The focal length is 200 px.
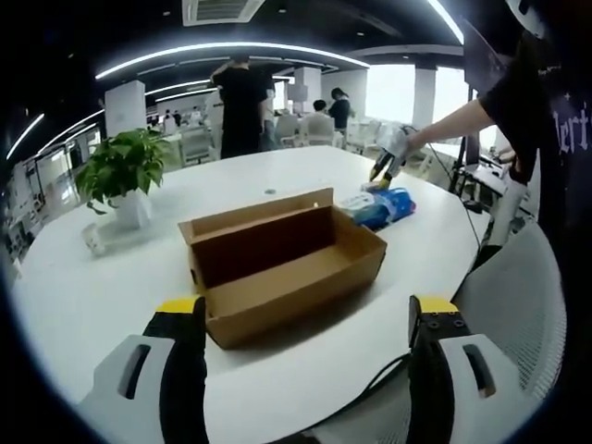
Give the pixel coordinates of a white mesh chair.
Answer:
(512,295)

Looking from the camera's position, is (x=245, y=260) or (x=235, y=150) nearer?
(x=245, y=260)

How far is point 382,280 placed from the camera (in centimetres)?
33.8

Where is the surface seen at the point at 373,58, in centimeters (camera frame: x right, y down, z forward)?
(207.6, -469.3, 424.6)

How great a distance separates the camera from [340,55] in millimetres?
4069

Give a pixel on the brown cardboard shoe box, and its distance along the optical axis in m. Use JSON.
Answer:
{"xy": [277, 268], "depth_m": 0.363}

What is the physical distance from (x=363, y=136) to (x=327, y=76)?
421.0 centimetres

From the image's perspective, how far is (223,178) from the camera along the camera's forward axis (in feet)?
2.584

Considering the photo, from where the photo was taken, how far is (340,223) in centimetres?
39.1

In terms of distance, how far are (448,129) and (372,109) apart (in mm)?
5632

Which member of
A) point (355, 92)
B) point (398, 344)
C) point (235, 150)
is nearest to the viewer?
point (398, 344)

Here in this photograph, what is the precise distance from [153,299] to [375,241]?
1.408ft

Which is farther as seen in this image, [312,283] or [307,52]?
[307,52]

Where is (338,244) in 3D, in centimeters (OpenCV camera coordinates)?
(7.3, 6.5, 41.7)

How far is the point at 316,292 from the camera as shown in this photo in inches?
9.72

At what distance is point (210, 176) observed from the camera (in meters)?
0.818

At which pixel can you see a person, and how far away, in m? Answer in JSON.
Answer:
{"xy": [243, 102], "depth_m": 1.244}

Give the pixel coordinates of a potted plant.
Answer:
(124,167)

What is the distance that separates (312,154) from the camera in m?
1.132

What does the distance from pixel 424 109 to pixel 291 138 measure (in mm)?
3678

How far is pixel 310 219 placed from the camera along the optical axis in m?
0.388

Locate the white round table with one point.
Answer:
(84, 295)
